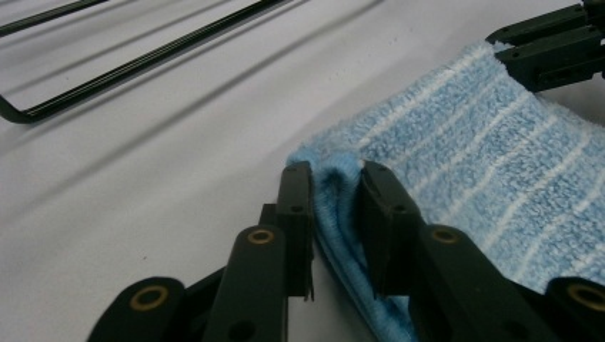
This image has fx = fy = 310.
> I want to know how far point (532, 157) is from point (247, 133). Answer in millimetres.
The distance of point (532, 157) from point (247, 133) is about 105 millimeters.
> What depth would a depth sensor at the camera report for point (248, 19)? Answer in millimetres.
From the viewpoint of this photo, point (248, 19) is 144 millimeters away.
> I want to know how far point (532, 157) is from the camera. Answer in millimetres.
Seen from the camera, point (532, 157) lies at a depth of 110 millimeters.
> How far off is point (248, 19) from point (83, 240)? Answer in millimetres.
A straight line from point (83, 240) to point (248, 19) would be 113 millimeters long.
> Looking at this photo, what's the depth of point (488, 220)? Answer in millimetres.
Point (488, 220) has a depth from the camera of 99 millimeters.
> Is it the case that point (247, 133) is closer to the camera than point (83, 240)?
nope
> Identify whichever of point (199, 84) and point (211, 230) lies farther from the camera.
Depth comparison of point (199, 84) and point (211, 230): the farther is point (199, 84).
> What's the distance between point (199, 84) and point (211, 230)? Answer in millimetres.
The straight-line distance between point (199, 84) and point (211, 230) is 59 millimeters.
